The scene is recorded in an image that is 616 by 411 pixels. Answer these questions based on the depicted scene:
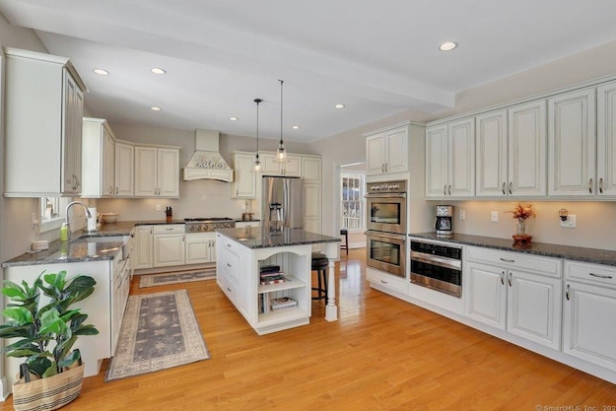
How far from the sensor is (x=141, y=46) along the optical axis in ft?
7.55

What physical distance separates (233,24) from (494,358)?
353 centimetres

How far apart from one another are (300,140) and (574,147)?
202 inches

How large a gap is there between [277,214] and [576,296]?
4.73m

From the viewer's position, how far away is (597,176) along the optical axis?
7.72 feet

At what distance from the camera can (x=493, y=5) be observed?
207 cm

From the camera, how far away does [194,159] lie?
5.61 metres

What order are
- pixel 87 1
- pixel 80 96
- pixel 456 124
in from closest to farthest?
pixel 87 1 < pixel 80 96 < pixel 456 124

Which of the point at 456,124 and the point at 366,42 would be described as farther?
the point at 456,124

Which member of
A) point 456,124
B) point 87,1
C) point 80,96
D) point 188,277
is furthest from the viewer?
point 188,277

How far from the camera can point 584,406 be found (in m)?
1.91

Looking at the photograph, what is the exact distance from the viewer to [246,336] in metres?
2.86

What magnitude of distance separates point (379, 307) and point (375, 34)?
9.83ft

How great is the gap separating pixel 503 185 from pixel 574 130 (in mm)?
724

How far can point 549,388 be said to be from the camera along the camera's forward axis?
2088 mm

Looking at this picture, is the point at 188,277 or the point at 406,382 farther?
the point at 188,277

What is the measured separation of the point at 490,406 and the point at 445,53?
2.90 metres

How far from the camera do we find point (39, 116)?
2051 millimetres

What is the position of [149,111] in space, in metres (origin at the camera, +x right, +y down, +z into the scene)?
(-2.54, -1.50, 4.63)

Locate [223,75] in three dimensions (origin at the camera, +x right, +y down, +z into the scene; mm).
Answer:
(-963, -1477, 3287)

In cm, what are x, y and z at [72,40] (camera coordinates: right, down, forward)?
(-209, -146, 257)

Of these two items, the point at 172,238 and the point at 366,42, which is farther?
the point at 172,238

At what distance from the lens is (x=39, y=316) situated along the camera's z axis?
1.85m
